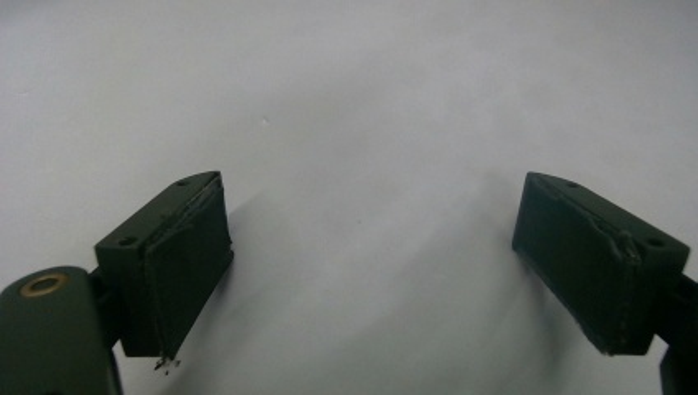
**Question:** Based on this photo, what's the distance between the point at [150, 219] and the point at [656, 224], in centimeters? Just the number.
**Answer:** 13.5

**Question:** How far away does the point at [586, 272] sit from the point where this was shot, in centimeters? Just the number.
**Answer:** 7.0

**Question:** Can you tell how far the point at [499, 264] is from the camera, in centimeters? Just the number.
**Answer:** 10.0

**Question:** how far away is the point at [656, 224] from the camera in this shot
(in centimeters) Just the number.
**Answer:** 10.6

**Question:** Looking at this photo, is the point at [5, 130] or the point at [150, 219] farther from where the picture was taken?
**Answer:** point at [5, 130]

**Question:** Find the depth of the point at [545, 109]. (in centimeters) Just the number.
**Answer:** 12.3

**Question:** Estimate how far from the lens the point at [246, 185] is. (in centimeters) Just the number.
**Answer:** 10.9

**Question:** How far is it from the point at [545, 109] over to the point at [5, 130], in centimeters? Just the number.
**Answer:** 18.0

